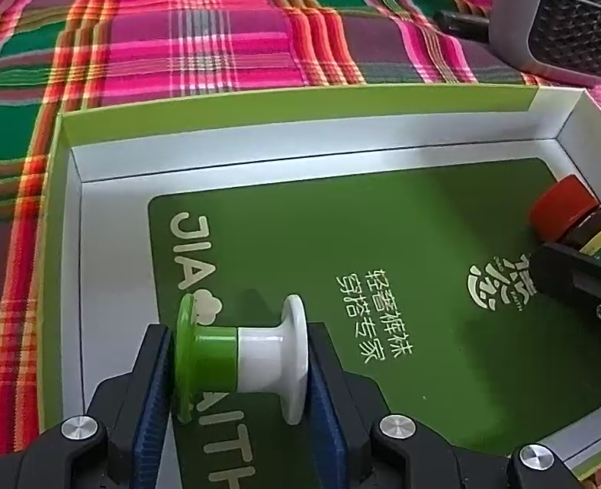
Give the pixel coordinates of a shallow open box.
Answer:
[74,187]

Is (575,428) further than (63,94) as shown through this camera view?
No

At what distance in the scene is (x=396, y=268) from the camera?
0.161 metres

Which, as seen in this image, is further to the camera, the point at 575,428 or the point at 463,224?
the point at 463,224

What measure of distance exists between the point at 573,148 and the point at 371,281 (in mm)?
145

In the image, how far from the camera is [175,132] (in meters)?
0.155

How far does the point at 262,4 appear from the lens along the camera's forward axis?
0.262 metres

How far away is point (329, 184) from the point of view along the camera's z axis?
7.01 inches

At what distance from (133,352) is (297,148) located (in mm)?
96

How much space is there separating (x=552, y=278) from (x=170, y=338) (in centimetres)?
12.8

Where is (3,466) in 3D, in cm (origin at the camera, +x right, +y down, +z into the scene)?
(-4.9, 4.0, 6.3)

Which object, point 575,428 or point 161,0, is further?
point 161,0

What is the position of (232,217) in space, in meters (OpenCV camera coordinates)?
(-0.024, -0.010, 0.162)

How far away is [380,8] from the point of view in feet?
0.927

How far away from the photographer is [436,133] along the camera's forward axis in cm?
19.2

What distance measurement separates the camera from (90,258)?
14.4 centimetres

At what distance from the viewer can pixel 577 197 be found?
161 millimetres

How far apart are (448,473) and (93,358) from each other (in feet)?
0.336
